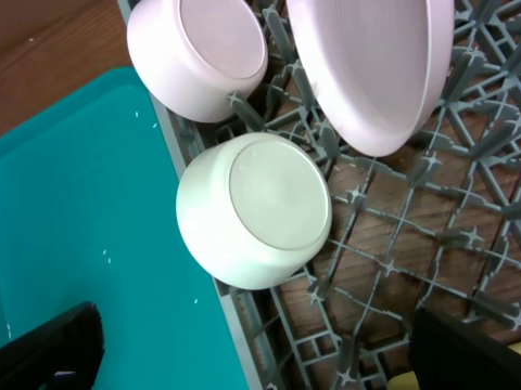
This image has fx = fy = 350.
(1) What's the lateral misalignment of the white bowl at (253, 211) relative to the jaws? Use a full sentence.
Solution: The left/right gap between the gripper fingers and the white bowl measures 2 millimeters left.
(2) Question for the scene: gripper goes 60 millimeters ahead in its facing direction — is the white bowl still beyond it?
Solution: Yes.
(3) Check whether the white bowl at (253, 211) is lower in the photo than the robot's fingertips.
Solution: No.
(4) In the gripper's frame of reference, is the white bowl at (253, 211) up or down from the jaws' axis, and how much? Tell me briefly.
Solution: It's 33 millimeters down.
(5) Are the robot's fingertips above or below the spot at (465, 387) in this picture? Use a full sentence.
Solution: The robot's fingertips appear above the spot at (465, 387) in the picture.
